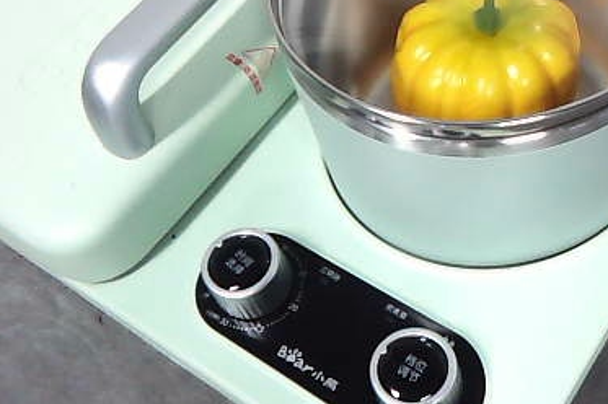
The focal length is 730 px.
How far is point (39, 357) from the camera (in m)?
0.373
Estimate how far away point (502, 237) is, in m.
0.285
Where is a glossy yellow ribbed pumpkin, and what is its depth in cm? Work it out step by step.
Location: (489, 49)
Opposite edges: (396, 46), (579, 46)
Apparent size = 579 − 396 = 183 px
Actual size ≈ 7.4 cm
Depth = focal length × actual size / apparent size = 730 × 7.4 / 183 = 29.5 cm
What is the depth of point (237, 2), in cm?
33.1
